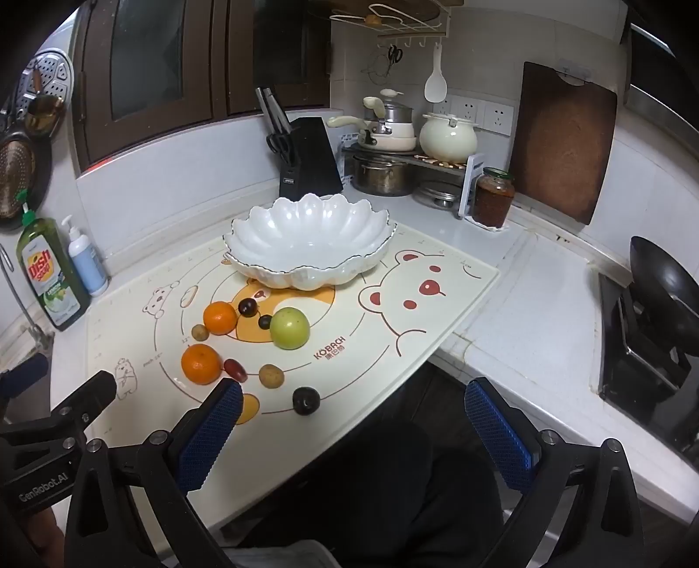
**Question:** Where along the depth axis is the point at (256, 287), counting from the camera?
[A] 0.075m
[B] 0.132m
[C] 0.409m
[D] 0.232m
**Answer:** [C] 0.409m

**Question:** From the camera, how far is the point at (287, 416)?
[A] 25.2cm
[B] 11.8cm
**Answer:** [A] 25.2cm

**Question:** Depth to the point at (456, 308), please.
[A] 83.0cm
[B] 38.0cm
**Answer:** [B] 38.0cm

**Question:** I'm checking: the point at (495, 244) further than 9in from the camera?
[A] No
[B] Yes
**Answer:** [B] Yes

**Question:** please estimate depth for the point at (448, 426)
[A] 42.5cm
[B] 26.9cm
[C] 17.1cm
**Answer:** [A] 42.5cm

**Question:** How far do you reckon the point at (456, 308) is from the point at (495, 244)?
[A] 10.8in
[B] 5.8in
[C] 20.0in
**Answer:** [A] 10.8in

